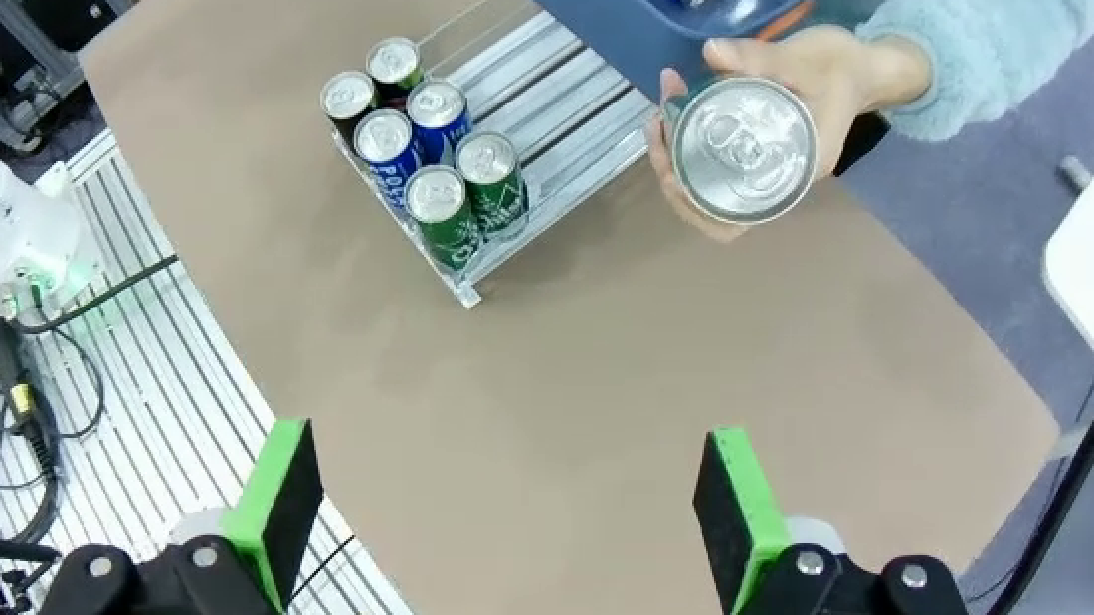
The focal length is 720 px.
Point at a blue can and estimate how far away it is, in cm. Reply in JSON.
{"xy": [384, 134], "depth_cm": 60.7}
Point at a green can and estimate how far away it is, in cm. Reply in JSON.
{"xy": [438, 204], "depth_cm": 57.7}
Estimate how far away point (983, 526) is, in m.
0.54
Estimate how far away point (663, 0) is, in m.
0.56
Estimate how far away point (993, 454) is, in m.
0.56
